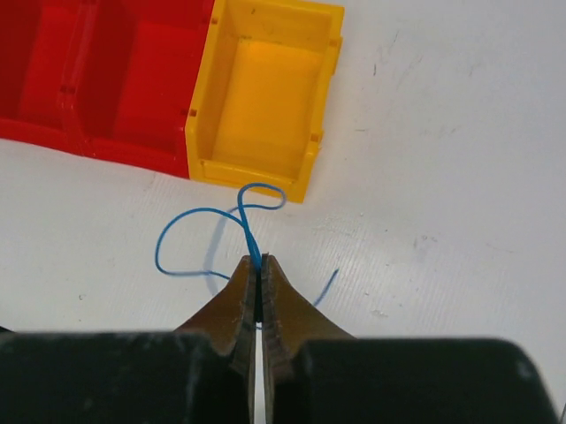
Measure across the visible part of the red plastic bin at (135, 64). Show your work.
Physical size ≈ 12.2 cm
Edge pixels: (69, 70), (193, 88)
Apparent size = √((193 − 69)² + (88 − 70)²) = 125 px
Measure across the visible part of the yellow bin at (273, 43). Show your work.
Physical size ≈ 11.9 cm
Edge pixels: (198, 78), (325, 105)
Apparent size = √((325 − 198)² + (105 − 78)²) = 130 px
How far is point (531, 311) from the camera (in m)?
0.389
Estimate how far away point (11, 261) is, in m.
0.442
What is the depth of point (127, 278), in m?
0.428
